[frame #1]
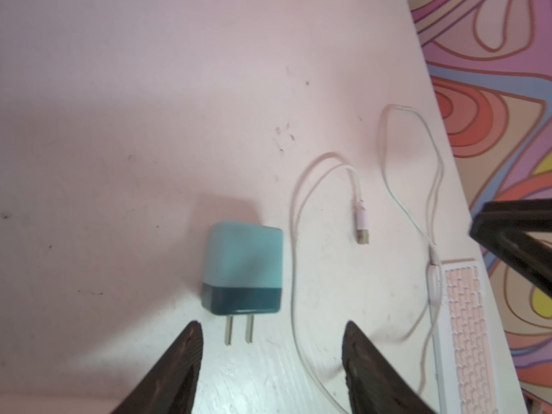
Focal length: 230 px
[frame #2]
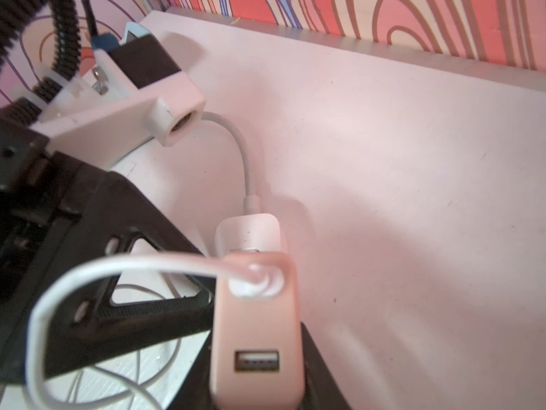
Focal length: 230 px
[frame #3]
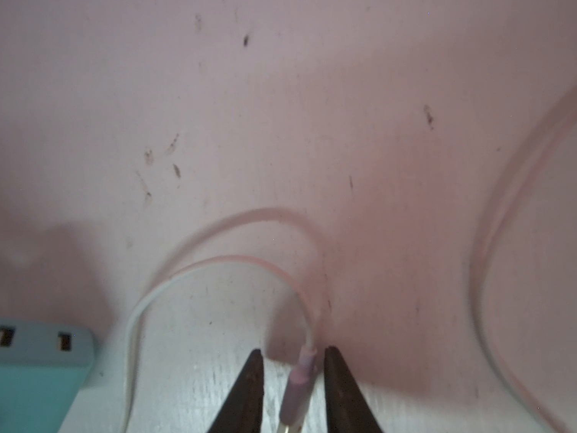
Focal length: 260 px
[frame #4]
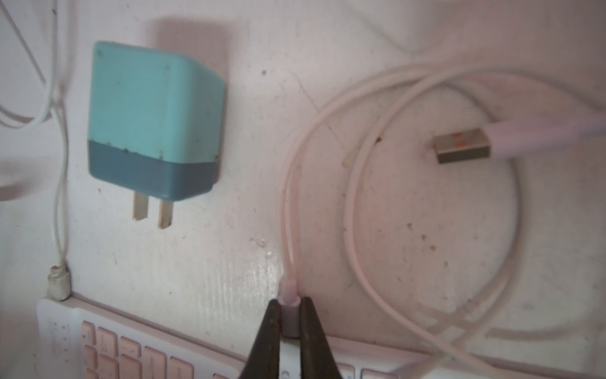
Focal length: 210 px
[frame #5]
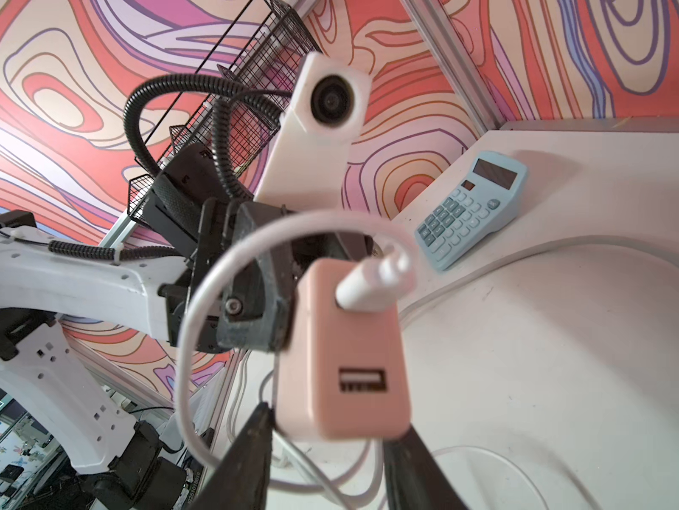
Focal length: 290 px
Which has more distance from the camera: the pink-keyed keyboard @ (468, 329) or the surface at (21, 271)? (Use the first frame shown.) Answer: The pink-keyed keyboard @ (468, 329).
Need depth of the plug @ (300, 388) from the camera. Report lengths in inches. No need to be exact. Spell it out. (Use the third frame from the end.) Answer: Four inches.
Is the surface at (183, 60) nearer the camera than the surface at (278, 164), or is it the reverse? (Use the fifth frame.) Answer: The surface at (278, 164).
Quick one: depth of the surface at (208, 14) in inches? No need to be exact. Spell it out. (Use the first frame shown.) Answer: Six inches.
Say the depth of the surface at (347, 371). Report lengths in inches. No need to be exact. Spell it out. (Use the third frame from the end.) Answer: Three inches.
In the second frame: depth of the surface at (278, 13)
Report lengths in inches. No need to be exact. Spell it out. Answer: Eleven inches.
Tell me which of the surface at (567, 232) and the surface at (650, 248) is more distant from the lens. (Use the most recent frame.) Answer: The surface at (567, 232).
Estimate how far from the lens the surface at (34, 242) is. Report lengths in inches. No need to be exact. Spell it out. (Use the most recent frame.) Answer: Ten inches.
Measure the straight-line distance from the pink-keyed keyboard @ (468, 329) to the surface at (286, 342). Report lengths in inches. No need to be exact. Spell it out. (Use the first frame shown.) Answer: Eleven inches.
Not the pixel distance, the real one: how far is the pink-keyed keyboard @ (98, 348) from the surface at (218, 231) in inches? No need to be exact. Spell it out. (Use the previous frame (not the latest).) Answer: Four inches.
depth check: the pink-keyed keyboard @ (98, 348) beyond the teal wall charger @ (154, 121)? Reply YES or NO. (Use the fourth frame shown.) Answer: YES.
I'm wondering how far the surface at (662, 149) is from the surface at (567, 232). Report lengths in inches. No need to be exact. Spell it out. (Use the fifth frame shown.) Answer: Four inches.
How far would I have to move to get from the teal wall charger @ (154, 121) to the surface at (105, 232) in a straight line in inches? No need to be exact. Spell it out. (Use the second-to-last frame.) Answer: Three inches.
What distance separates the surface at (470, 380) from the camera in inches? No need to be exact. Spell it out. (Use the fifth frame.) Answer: Ten inches.
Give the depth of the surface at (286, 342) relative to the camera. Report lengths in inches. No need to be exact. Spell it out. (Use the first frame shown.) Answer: Six inches.
